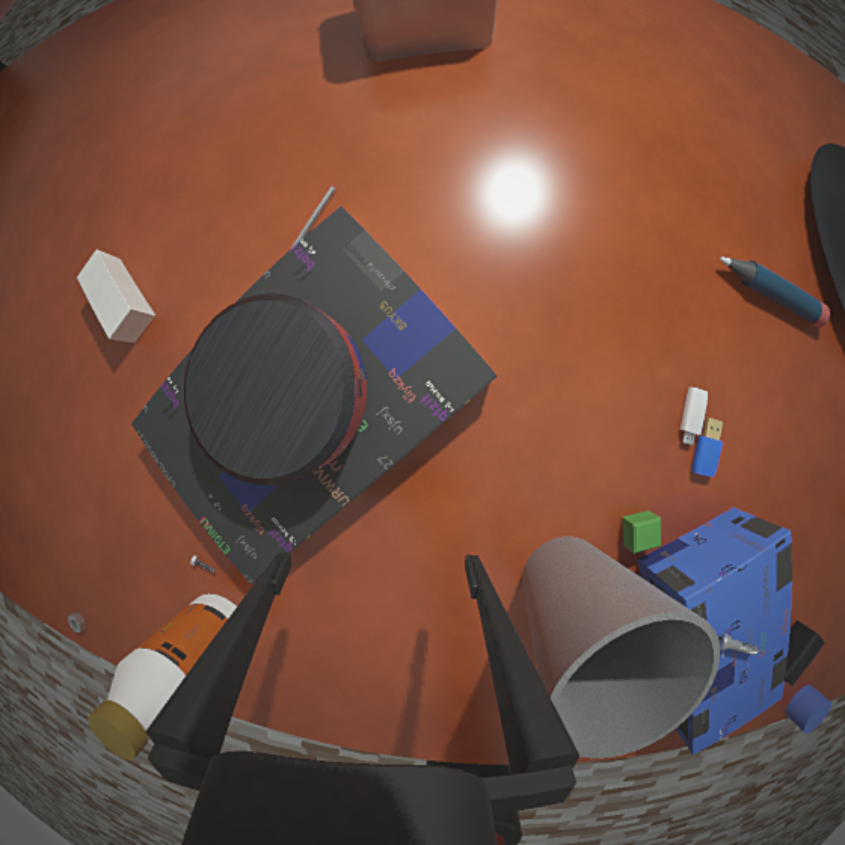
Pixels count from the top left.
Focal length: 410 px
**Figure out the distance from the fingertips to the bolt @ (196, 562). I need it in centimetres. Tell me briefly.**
Distance is 15.5 centimeters.

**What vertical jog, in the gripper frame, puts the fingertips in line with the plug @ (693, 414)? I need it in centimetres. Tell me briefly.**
Around 4.4 centimeters up, I think.

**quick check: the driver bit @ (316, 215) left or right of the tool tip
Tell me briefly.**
The driver bit @ (316, 215)? left.

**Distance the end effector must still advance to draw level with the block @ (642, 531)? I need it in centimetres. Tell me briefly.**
4.0 centimeters from the fingertips.

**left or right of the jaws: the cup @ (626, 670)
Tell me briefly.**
Right, no doubt.

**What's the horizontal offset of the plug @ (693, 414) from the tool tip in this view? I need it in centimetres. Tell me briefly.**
I'd say 18.1 centimeters right.

